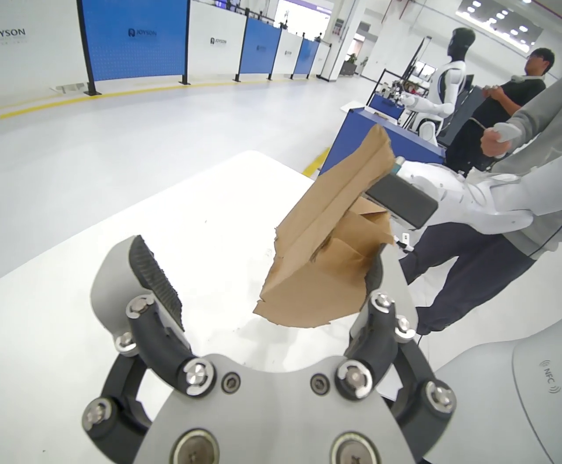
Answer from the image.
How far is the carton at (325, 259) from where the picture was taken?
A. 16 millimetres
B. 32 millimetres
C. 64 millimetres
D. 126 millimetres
D
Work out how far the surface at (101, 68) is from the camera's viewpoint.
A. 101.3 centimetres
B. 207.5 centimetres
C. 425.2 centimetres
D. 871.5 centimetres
B
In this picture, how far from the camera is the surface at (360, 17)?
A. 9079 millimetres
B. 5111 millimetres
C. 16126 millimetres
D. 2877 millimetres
B
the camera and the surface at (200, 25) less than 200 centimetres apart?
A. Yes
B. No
B
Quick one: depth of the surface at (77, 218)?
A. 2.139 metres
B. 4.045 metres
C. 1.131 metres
C
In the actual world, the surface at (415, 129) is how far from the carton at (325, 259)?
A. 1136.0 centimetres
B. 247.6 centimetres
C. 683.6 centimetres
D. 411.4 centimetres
B
